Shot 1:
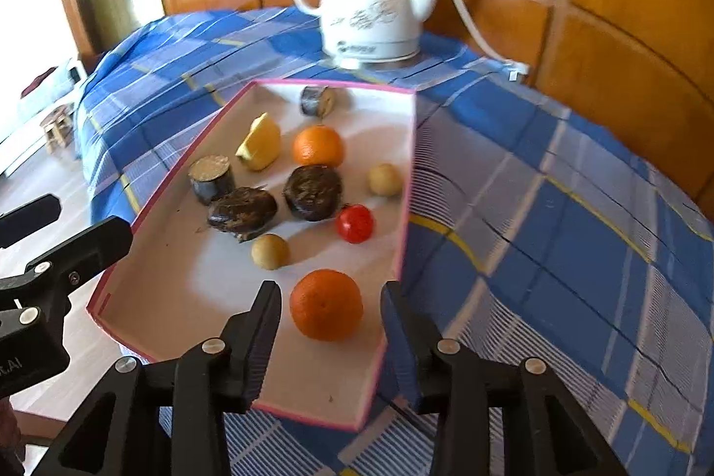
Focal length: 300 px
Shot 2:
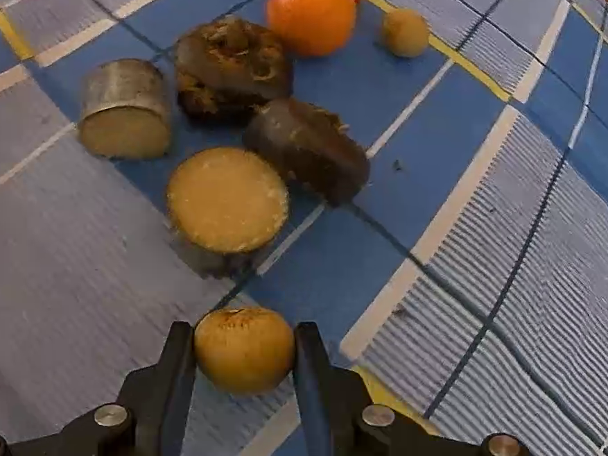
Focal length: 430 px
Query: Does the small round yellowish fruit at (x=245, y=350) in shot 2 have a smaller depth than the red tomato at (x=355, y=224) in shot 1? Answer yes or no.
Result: Yes
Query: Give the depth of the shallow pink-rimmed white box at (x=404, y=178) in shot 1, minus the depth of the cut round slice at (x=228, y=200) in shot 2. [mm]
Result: 95 millimeters
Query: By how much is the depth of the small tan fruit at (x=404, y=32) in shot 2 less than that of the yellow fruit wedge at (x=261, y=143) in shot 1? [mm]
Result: 75 millimeters
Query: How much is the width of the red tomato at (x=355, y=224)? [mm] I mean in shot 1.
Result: 26 millimeters
